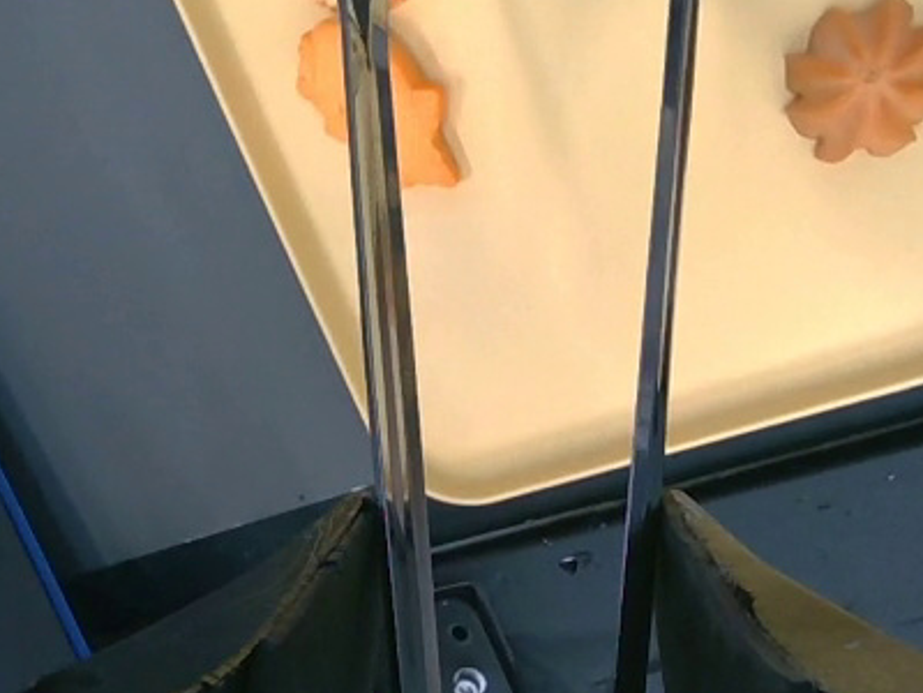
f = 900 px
- With col = int(2 * x / width), which index would the yellow plastic tray at pixel 864,278 get, column 0 or column 1?
- column 1
- If this photo were placed immediately to the left of another photo, would the orange flower cookie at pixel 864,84 be closer to the join than to this photo's outer edge?
- yes
